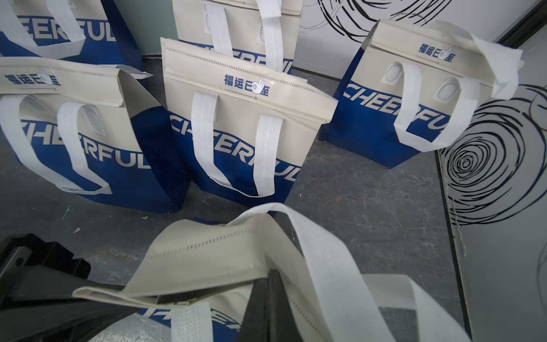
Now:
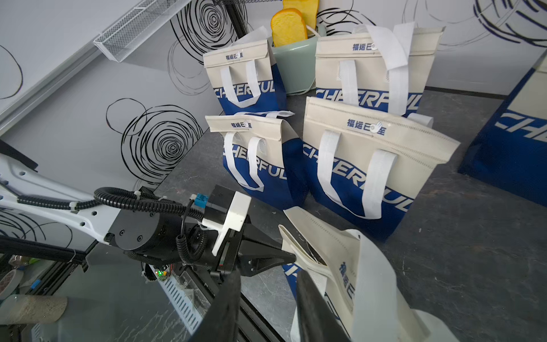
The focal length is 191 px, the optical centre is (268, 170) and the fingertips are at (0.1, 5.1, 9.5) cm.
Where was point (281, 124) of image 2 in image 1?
[120, 77]
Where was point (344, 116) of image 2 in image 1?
[218, 71]
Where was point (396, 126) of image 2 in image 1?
[280, 84]
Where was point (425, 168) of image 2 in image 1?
[310, 131]
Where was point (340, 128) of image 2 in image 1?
[216, 87]
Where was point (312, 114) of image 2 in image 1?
[174, 66]
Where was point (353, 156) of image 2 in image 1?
[237, 125]
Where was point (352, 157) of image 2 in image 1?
[236, 128]
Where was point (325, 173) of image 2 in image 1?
[205, 151]
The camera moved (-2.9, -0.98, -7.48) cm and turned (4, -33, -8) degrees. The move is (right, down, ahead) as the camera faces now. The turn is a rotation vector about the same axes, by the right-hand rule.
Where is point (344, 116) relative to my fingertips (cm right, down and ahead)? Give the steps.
Same point in image 1: (218, 71)
Lens distortion: small
Corrected for the turn = (218, 71) rotated by (-4, 33, 8) degrees = (345, 86)
Parallax in y = 86 − 116 = -30 px
Pixels from centre = 86 − 170 = -84 px
Depth = (focal length × move down − pixels from centre × move ahead) / parallax = (191 × (-0.98) − (-84) × (-7.48)) / (-30) = (-187.18 − 628.32) / (-30) = -815.5 / (-30) = 27.2 cm
Right of the camera ≈ 10.8 cm
Down from the camera ≈ -7.1 cm
Offset = (right, down, depth) − fingertips = (10.8, -7.1, 27.2) − (0.1, 5.1, 9.5) = (10.7, -12.2, 17.7) cm
Would the fingertips close on that exact spot? no
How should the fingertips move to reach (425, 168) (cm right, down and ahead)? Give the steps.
Same point in image 1: (310, 131)
Lens distortion: small
Corrected for the turn = (310, 131) rotated by (-4, 33, 8) degrees = (467, 151)
Parallax in x = 467 − 425 = 42 px
Pixels from centre = 467 − 268 = 199 px
Depth = (focal length × move right − pixels from centre × move ahead) / parallax = (191 × (-2.9) − 199 × (-7.48)) / 42 = (-553.9 − (-1488.52)) / 42 = 934.62 / 42 = 22.3 cm
Right of the camera ≈ 18.5 cm
Down from the camera ≈ -0.1 cm
Offset = (right, down, depth) − fingertips = (18.5, -0.1, 22.3) − (0.1, 5.1, 9.5) = (18.4, -5.2, 12.8) cm
Would the fingertips close on that exact spot? no
